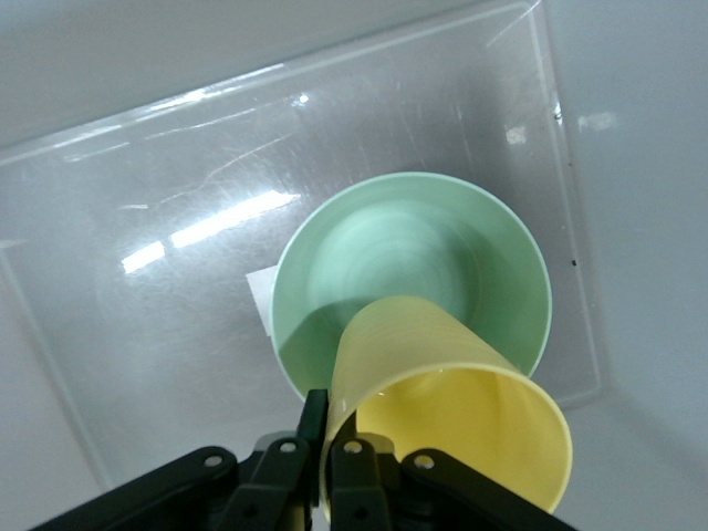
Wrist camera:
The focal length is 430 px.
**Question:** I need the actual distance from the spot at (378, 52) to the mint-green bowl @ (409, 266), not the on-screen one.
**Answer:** 10.3 cm

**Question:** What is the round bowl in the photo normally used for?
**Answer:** It is normally used for holding or serving food.

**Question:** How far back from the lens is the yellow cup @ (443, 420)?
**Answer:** 19.8 cm

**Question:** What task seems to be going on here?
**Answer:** Moving a cup with a gripper

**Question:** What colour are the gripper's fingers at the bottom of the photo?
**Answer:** Black

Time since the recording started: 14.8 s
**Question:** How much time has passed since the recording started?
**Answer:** 14.8 s

